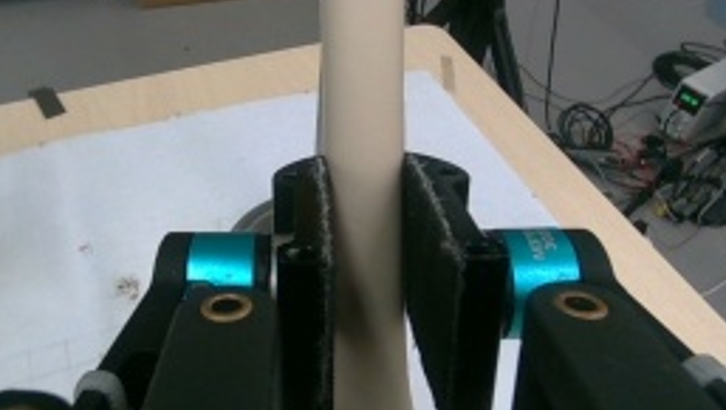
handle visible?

yes

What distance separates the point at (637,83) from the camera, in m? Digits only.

1.886

